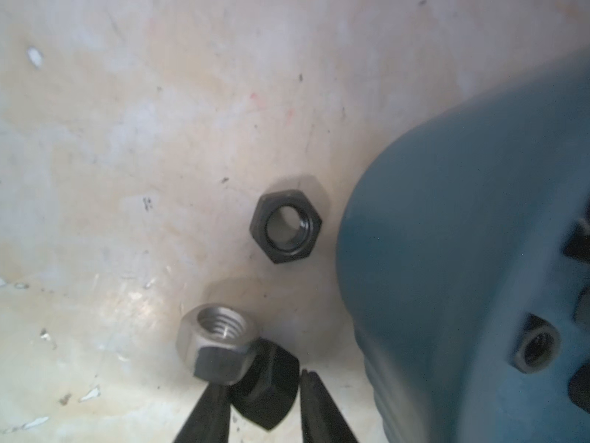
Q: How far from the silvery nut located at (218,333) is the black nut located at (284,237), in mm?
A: around 38 mm
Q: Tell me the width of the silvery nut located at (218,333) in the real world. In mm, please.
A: around 26 mm
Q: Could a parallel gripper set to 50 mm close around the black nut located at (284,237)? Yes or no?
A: yes
